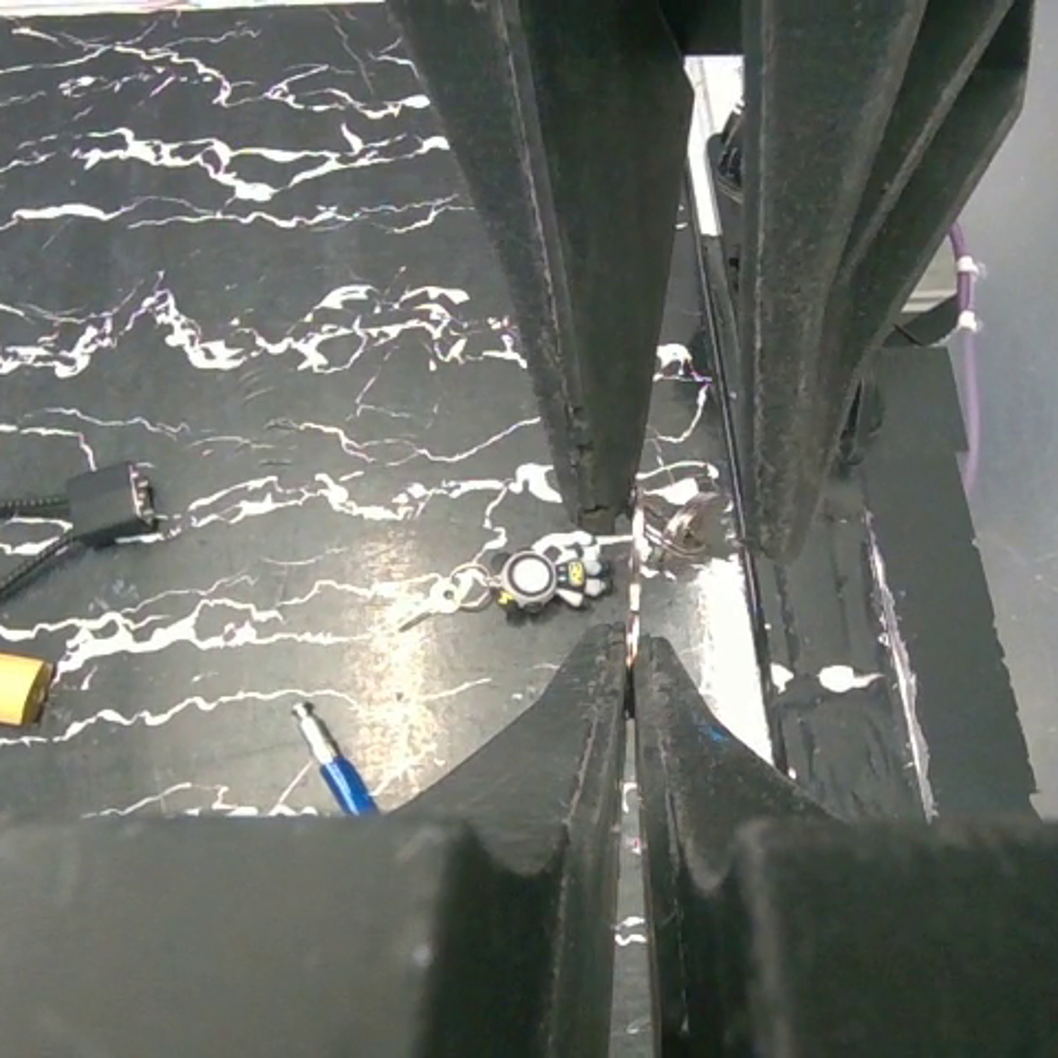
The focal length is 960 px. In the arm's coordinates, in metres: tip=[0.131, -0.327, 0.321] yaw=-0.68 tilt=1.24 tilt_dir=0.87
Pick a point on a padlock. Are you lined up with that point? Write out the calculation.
Padlock: pixel (7, 695)
Where the gripper would land if it went straight down: (577, 815)
Error right in the picture ≈ -0.257 m
Error up in the picture ≈ 0.046 m
Picture right, in the arm's axes = (cos(yaw), sin(yaw)) = (cos(-0.68), sin(-0.68)) = (0.778, -0.629)
Picture up, in the arm's axes = (-sin(yaw), cos(yaw)) = (0.629, 0.778)
Move = error right × picture right + error up × picture up = -0.257 × (0.778, -0.629) + 0.046 × (0.629, 0.778) = (-0.171, 0.197) m
New position = tip + move = (0.131, -0.327) + (-0.171, 0.197) = (-0.040, -0.130) m
Length of the move = √((-0.171)² + 0.197²) = 0.261 m
Lined up (within 0.02 m)? 0.261 ≥ 0.02, so no
